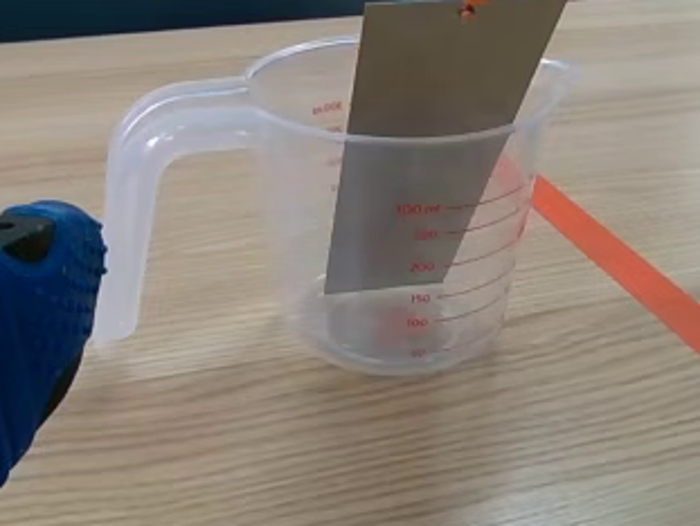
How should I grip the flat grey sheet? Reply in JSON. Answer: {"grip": "pinch the flat faces near the top", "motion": "lift straight up", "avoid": "knocking the sides"}
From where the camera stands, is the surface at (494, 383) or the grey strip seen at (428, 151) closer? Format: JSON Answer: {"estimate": "grey strip seen at (428, 151)"}
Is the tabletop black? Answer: No, it's light wood-coloured.
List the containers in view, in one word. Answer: Jug
